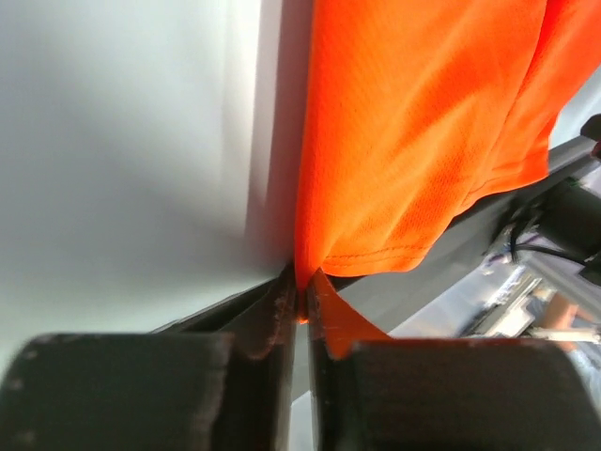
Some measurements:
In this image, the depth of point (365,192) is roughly 141 millimetres.
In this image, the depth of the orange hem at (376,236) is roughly 164 millimetres.
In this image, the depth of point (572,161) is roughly 374 millimetres.
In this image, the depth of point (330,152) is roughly 116 millimetres.
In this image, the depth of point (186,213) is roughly 97 millimetres.
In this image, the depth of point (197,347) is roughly 36 millimetres.
